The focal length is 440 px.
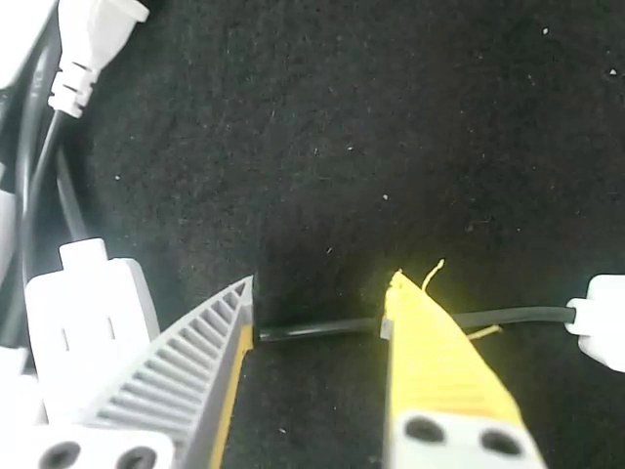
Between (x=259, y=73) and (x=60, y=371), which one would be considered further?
(x=259, y=73)

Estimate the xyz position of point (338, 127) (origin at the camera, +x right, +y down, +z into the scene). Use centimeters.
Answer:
(1.2, -3.2, 14.0)

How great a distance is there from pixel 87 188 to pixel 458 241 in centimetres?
11.7

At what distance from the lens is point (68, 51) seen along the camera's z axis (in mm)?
120

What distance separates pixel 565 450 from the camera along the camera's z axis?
14.7cm

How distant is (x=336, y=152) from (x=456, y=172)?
39 mm

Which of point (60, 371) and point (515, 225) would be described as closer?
point (60, 371)

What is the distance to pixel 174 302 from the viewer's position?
13.8 centimetres

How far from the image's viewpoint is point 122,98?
136 mm

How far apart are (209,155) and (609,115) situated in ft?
0.430

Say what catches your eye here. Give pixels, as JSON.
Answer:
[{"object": "thin black cable", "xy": [318, 329]}]

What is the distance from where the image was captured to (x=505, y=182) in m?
0.144

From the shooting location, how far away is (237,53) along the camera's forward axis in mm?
138

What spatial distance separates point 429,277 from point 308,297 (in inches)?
1.55

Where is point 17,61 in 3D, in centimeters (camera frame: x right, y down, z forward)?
(-7.4, -4.4, 11.6)

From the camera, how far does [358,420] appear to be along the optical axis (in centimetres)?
14.2

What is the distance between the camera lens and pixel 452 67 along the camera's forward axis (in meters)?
0.143

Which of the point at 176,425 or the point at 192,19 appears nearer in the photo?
the point at 176,425
